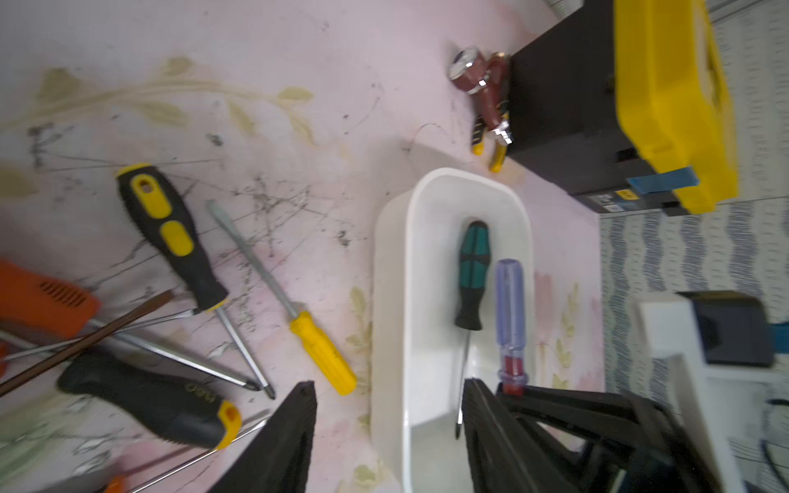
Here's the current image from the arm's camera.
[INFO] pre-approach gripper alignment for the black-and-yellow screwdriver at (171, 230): Left by 120 millimeters, then up by 24 millimeters
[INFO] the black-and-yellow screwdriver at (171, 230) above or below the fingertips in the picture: Above
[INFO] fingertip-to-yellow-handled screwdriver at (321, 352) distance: 121 millimeters
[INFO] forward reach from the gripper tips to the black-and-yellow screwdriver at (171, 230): 75 millimeters
